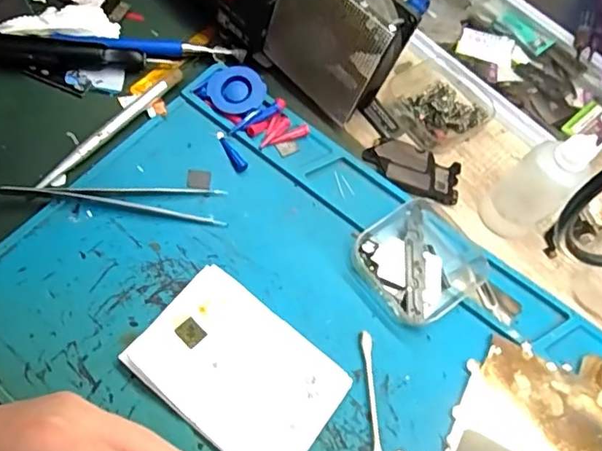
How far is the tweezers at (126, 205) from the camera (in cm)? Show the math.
Opposite edges: (0, 188), (223, 223)
Actual size across the view ≈ 13.5 cm
Size in pixels = √((223 − 0)² + (223 − 188)²) = 226 px
Focal length ≈ 570 px
Depth = focal length × actual size / size in pixels = 570 × 13.5 / 226 = 34.0 cm
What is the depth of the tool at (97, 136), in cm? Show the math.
Opposite edges: (39, 187), (167, 81)
Actual size across the view ≈ 10.4 cm
Size in pixels = √((167 − 39)² + (187 − 81)²) = 166 px
Depth = focal length × actual size / size in pixels = 570 × 10.4 / 166 = 35.7 cm
